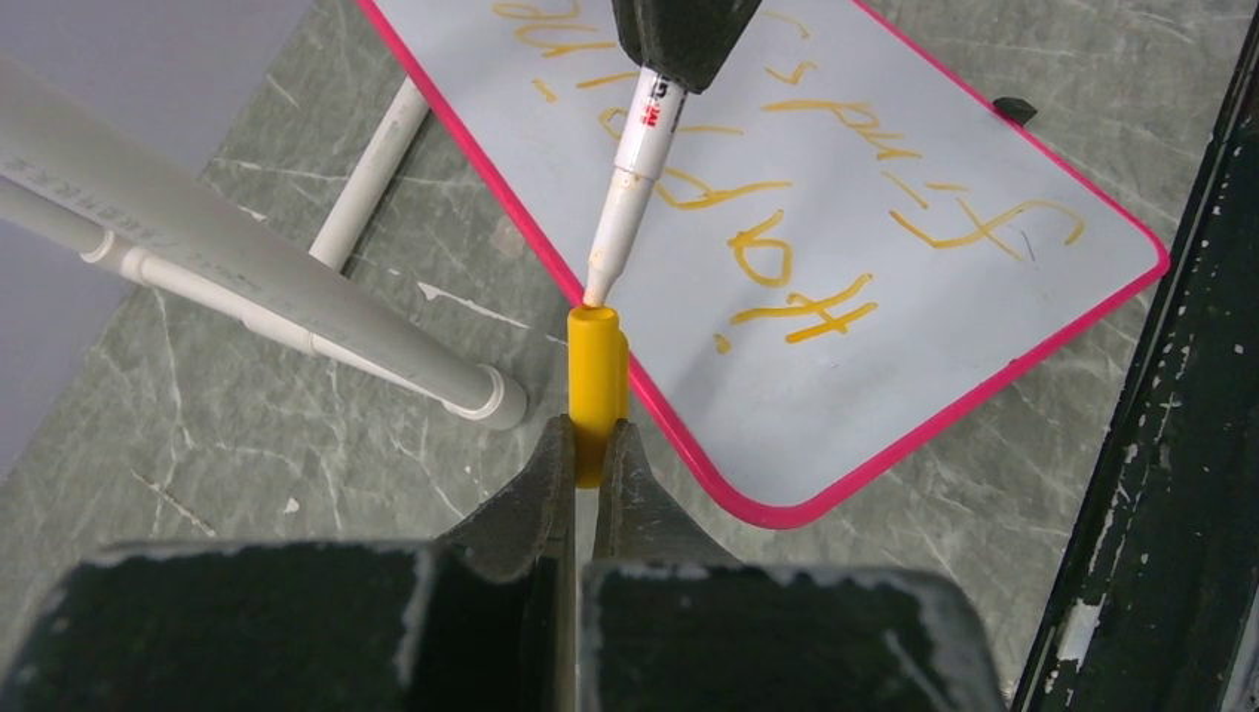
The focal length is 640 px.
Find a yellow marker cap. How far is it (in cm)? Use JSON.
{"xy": [596, 340], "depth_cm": 13.6}
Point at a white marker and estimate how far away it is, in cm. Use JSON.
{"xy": [658, 103], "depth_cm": 11.8}
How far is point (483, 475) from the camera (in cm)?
41.2
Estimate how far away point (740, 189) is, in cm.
27.0
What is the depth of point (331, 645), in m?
0.031
